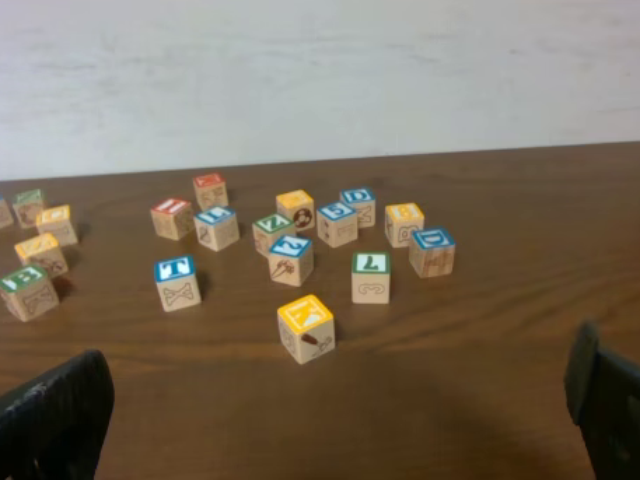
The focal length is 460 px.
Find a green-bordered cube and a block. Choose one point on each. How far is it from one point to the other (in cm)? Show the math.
Green-bordered cube: pixel (371, 263), depth ≈ 35.9 cm
Block: pixel (305, 323), depth ≈ 30.5 cm
Gap across the image ≈ 6.0 cm
Depth gap = 35.9 - 30.5 = 5.4 cm
Distance = √(gap across the image² + depth gap²) = √(6.0² + 5.4²) = 8.1 cm
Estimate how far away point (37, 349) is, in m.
0.34
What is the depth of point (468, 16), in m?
0.55
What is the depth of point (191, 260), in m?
0.37
